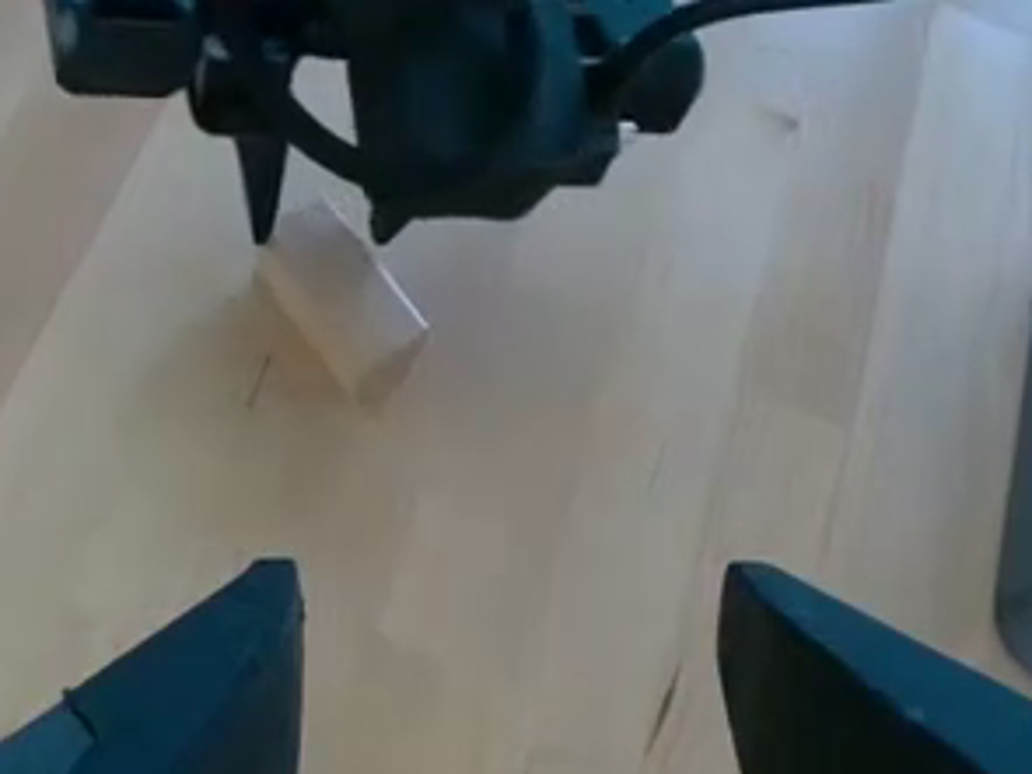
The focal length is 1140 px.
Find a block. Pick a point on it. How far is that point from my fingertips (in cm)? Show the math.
Where the fingertips would meet: pixel (507, 631), depth ≈ 11.0 cm
Block: pixel (337, 316), depth ≈ 38.5 cm
Ahead = object depth - fingertip depth = 38.5 - 11.0 = 27.5 cm
Right of the fingertips ≈ -3.2 cm
Down from the fingertips ≈ -5.8 cm
Total distance = √(ahead² + right² + down²) = √(27.5² + (-3.2)² + (-5.8)²) = 28.3 cm
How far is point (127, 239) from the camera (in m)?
0.403
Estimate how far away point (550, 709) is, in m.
0.365
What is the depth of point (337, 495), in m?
0.380
